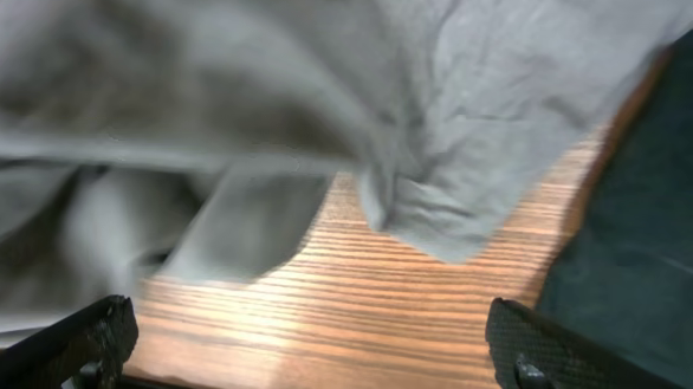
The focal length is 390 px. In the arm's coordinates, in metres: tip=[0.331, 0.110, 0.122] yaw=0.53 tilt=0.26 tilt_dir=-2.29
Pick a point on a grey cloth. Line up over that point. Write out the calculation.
Grey cloth: at (142, 76)
Where the gripper would land: (372, 123)
Gap right in the image ≈ -0.132 m
Gap up in the image ≈ 0.020 m
Image right, in the arm's axes = (cos(yaw), sin(yaw)) = (cos(0.53), sin(0.53)) = (0.863, 0.506)
Image up, in the arm's axes = (-sin(yaw), cos(yaw)) = (-0.506, 0.863)
Move = gap right × image right + gap up × image up = -0.132 × (0.863, 0.506) + 0.020 × (-0.506, 0.863) = (-0.124, -0.050) m
Goal = tip + move = (0.331, 0.110) + (-0.124, -0.050) = (0.207, 0.060) m
Distance to move = √((-0.124)² + (-0.050)²) = 0.134 m
Lined up before moving (within 0.02 m)? 0.134 ≥ 0.02, so no
